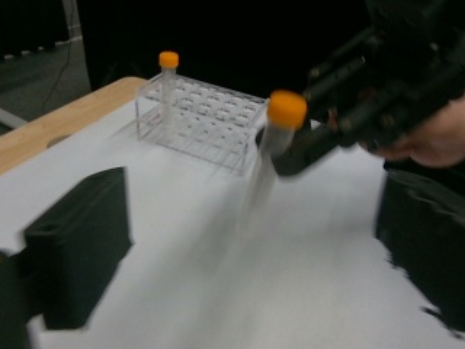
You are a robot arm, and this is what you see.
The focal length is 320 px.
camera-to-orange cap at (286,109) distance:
0.171 m
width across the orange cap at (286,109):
0.020 m
